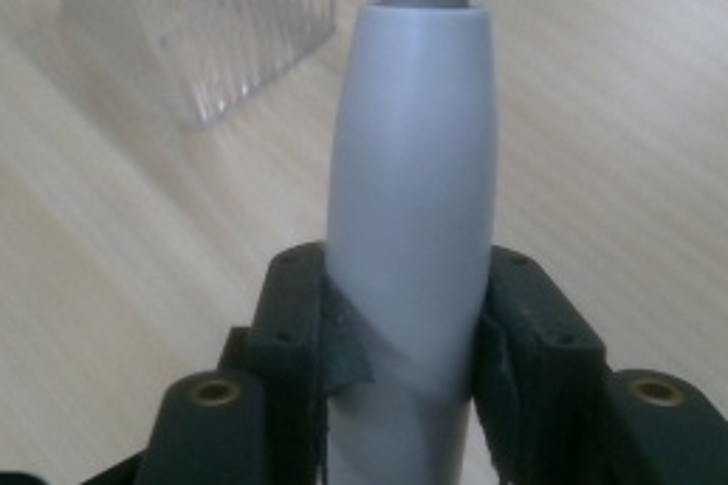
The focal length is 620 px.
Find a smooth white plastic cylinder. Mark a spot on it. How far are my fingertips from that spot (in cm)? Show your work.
Where the fingertips would meet: at (389, 286), depth ≈ 11.2 cm
Smooth white plastic cylinder: at (413, 145), depth ≈ 7.7 cm
Forward = object depth - fingertip depth = 7.7 - 11.2 = -3.5 cm
Right of the fingertips ≈ 0.0 cm
Down from the fingertips ≈ -2.0 cm
Straight-line distance = √(forward² + right² + down²) = √((-3.5)² + 0.0² + (-2.0)²) = 4.0 cm
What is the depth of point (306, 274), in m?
0.089
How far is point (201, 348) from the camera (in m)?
0.207
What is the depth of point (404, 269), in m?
0.081
